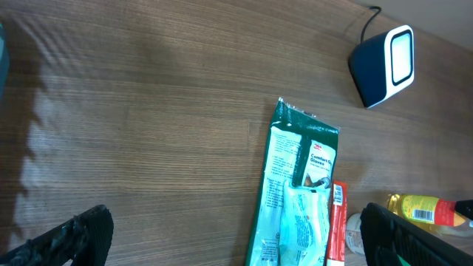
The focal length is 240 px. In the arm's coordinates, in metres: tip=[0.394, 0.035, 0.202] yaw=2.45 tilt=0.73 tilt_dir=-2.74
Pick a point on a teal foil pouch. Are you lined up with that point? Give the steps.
Teal foil pouch: pixel (303, 139)
Where the gripper would land if it went straight down: (168, 190)
Offset right in the image ≈ 0.196 m
Offset up in the image ≈ 0.075 m
Image right, in the arm's axes = (cos(yaw), sin(yaw)) = (cos(2.45), sin(2.45)) = (-0.770, 0.638)
Image up, in the arm's axes = (-sin(yaw), cos(yaw)) = (-0.638, -0.770)
Move = offset right · image right + offset up · image up = 0.196 · (-0.770, 0.638) + 0.075 · (-0.638, -0.770) = (-0.199, 0.067) m
Goal = tip + move = (0.394, 0.035) + (-0.199, 0.067) = (0.195, 0.102) m
Distance to move = √((-0.199)² + 0.067²) = 0.210 m
Lined up (within 0.02 m)? 0.210 ≥ 0.02, so no
